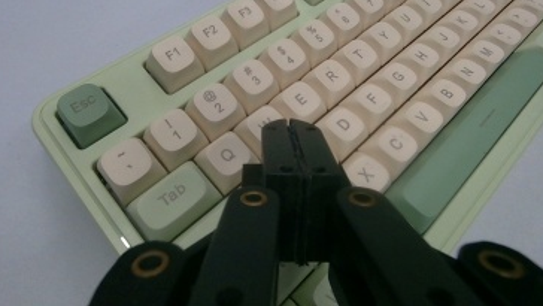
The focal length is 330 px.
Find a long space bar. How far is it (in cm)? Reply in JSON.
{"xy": [470, 129], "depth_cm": 13.1}
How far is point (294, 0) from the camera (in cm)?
15.2
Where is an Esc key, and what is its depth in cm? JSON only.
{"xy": [90, 112], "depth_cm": 11.3}
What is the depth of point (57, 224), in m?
0.13
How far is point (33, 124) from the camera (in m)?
0.12
